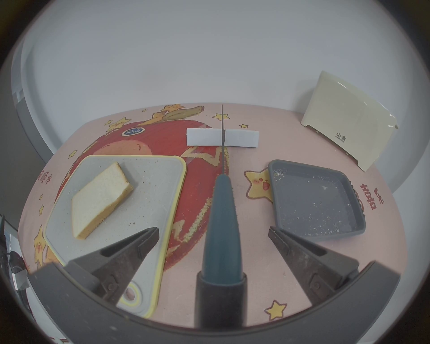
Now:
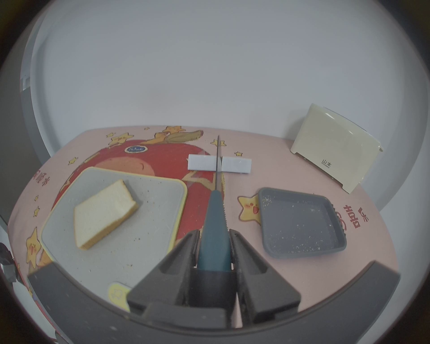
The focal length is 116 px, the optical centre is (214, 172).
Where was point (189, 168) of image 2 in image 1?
[188, 143]
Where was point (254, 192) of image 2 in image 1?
[263, 166]
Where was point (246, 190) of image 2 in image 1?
[254, 164]
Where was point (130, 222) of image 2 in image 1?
[125, 205]
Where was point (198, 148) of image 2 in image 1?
[198, 122]
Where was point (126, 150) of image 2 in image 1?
[123, 133]
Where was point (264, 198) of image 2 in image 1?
[276, 172]
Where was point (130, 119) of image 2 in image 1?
[127, 104]
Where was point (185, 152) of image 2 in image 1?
[185, 128]
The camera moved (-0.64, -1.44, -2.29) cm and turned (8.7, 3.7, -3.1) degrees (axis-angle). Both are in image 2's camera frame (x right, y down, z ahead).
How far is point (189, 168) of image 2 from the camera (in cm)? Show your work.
In image 1: (188, 143)
Lens distortion: small
Corrected for the turn = (188, 143) rotated by (-8.7, -3.7, 3.1) degrees = (182, 159)
Shift in y = 159 - 168 = -9 px, too small to triangulate
Depth by eye ~ 20.9 cm
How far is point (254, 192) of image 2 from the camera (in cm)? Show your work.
In image 1: (263, 166)
Lens distortion: small
Corrected for the turn = (263, 166) rotated by (-8.7, -3.7, 3.1) degrees = (254, 186)
Shift in y = 186 - 192 = -6 px, too small to triangulate
Depth by eye ~ 18.8 cm
